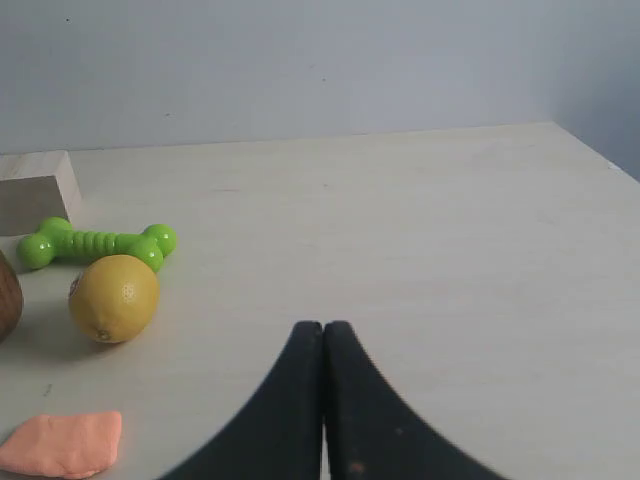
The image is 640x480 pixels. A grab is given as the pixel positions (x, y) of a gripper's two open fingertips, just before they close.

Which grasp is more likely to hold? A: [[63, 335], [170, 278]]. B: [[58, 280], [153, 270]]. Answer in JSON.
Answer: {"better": "A", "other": "slips"}

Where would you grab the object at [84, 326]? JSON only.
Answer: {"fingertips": [[65, 308], [168, 296]]}

